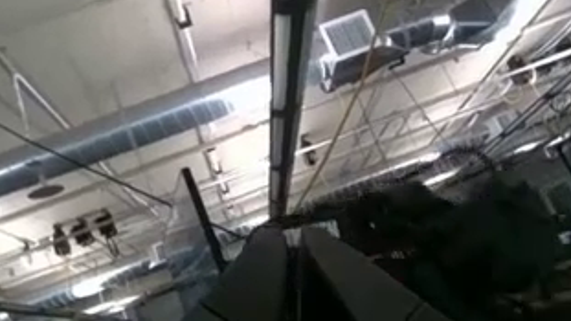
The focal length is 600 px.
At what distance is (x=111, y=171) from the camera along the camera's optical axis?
4.244 meters

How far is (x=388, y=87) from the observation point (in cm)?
456.4

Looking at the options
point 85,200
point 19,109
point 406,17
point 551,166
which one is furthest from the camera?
point 551,166

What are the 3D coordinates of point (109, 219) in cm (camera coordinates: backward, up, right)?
(-470.3, -47.7, -143.1)

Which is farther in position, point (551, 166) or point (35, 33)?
point (551, 166)

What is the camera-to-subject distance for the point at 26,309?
14.943 ft

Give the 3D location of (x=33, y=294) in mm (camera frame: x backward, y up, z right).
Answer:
(-4651, -1090, -2043)

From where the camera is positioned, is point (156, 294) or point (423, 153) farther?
point (423, 153)

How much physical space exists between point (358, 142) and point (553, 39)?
1.724m

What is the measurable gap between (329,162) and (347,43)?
1663mm

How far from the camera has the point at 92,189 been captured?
4.348 metres

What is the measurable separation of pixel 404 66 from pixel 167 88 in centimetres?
181.7

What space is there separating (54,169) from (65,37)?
0.995 meters

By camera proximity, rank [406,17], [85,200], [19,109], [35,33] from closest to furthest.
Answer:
[35,33], [19,109], [406,17], [85,200]

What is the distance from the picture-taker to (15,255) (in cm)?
449.1

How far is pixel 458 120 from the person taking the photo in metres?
5.259

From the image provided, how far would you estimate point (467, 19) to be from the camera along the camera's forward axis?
392.4 cm

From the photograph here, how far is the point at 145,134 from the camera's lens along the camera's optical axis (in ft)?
11.682

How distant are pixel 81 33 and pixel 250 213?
9.410 feet

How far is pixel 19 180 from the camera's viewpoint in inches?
136.24

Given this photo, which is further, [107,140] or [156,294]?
[156,294]

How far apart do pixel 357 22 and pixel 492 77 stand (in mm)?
1760

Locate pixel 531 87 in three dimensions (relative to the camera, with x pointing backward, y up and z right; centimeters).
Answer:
(-519.7, 62.7, 208.5)
